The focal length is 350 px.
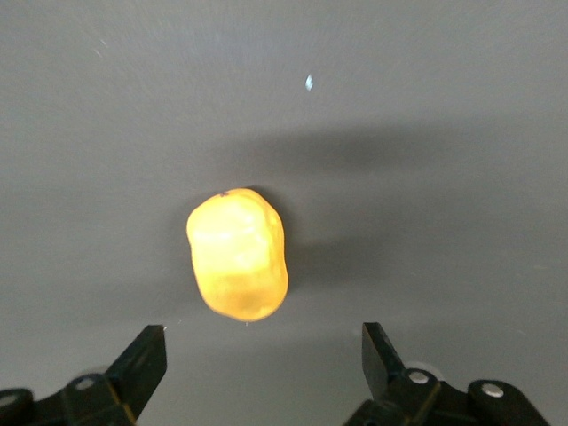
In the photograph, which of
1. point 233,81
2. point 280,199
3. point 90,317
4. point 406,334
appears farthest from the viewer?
point 406,334

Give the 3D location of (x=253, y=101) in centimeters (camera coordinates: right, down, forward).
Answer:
(-2.1, -7.3, 21.7)

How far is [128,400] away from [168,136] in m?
0.16

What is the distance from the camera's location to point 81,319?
0.881 ft

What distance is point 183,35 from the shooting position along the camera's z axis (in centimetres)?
20.2

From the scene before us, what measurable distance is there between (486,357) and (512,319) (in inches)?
1.67

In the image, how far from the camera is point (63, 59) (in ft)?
0.67

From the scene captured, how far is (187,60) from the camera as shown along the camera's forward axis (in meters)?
0.21

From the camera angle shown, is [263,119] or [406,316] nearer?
[263,119]

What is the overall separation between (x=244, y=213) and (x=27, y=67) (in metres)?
0.16

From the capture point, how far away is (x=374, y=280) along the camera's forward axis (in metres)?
0.27

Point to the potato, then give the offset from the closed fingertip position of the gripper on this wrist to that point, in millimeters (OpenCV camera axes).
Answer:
[238,254], offset (-20, -39, 49)

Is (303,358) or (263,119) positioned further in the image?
(303,358)

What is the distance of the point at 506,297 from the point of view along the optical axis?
0.28m

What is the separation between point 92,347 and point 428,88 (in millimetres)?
318

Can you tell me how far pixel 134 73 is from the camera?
0.682 feet

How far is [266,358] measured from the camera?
0.954 feet

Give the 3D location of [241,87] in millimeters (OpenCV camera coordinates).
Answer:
(-28, -81, 214)
